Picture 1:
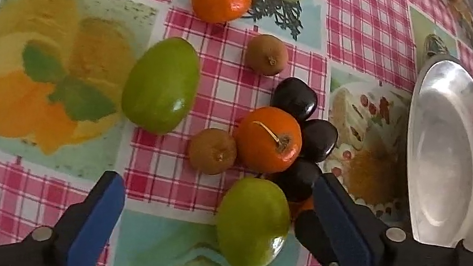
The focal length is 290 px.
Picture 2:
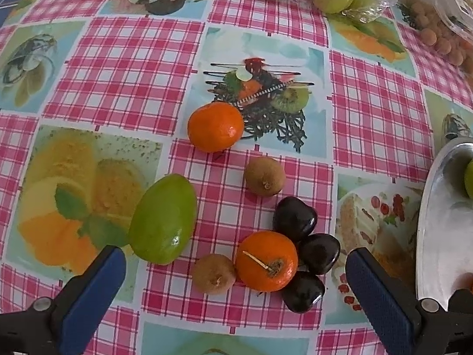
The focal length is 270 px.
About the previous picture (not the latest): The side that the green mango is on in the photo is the left.
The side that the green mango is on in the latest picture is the left.
